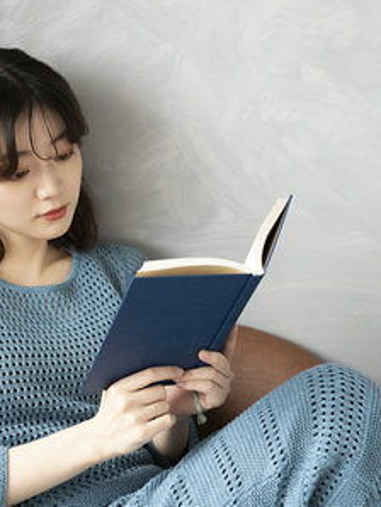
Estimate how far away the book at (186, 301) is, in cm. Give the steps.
Edge pixels: (81, 392), (291, 195)
True size ≈ 30.3 cm
Size in pixels = √((291 - 81)² + (392 - 195)²) = 288 px
Focal length ≈ 980 px
Depth = focal length · true size / size in pixels = 980 · 30.3 / 288 = 103.1 cm
